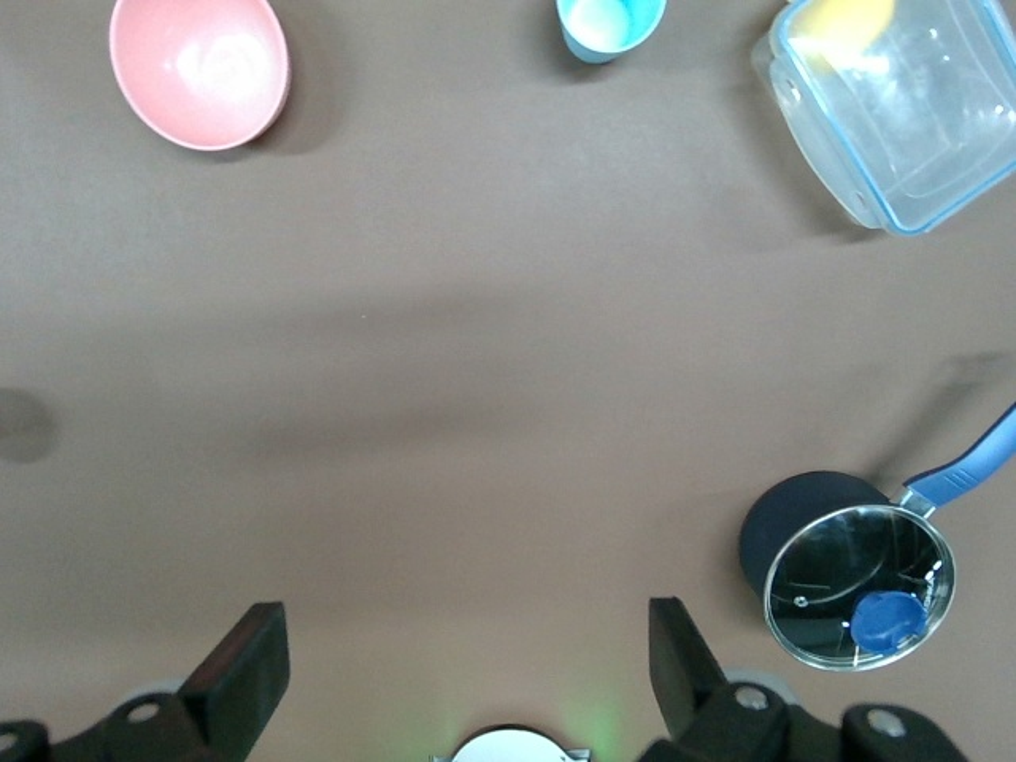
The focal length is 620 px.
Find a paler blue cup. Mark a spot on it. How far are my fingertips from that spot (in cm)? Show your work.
Where the fingertips would meet: pixel (471, 607), depth ~ 16.4 cm
Paler blue cup: pixel (600, 30), depth ~ 49.7 cm
Forward = object depth - fingertip depth = 49.7 - 16.4 = 33.3 cm
Right of the fingertips ~ 8.3 cm
Down from the fingertips ~ -34.7 cm
Total distance = sqrt(forward**2 + right**2 + down**2) = sqrt(33.3**2 + 8.3**2 + (-34.7)**2) = 48.8 cm
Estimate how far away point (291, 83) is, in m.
0.52
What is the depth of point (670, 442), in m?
0.60
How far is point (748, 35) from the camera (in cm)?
50.4
